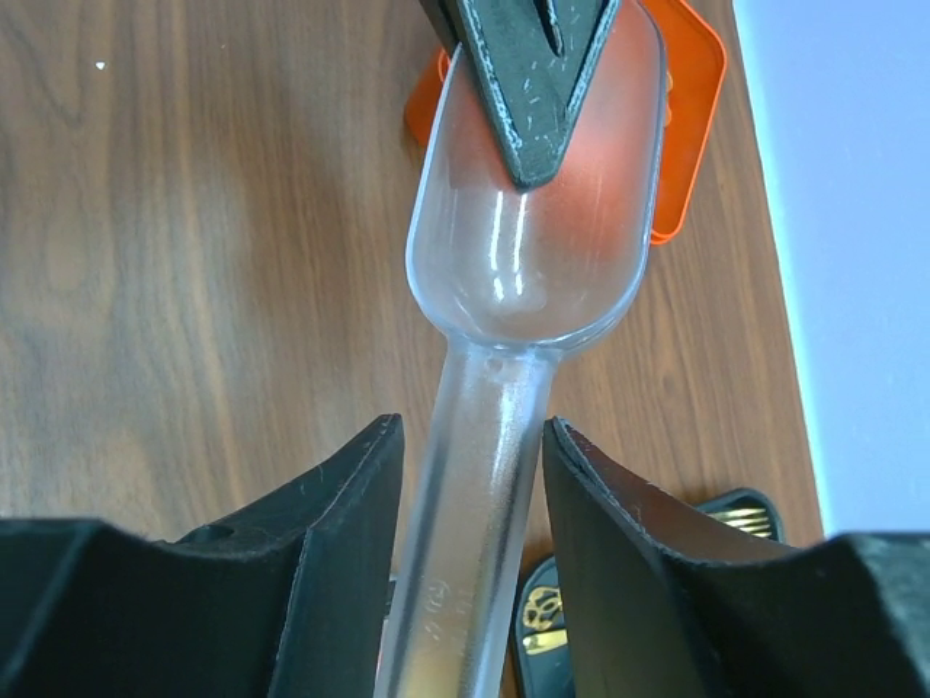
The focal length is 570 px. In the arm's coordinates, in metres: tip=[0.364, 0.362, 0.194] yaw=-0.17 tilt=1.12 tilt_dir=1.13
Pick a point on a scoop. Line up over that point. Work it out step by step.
Scoop: at (525, 277)
Where the gripper would land: (471, 426)
Gap right in the image ≈ 0.000 m
Gap up in the image ≈ 0.033 m
Image right, in the arm's axes = (cos(yaw), sin(yaw)) = (cos(-0.17), sin(-0.17)) = (0.986, -0.169)
Image up, in the arm's axes = (-sin(yaw), cos(yaw)) = (0.169, 0.986)
Move = gap right × image right + gap up × image up = 0.000 × (0.986, -0.169) + 0.033 × (0.169, 0.986) = (0.006, 0.033) m
Target = tip + move = (0.364, 0.362) + (0.006, 0.033) = (0.370, 0.395) m
Length of the move = √(0.006² + 0.033²) = 0.034 m
Already lined up (within 0.02 m)? 0.034 ≥ 0.02, so no
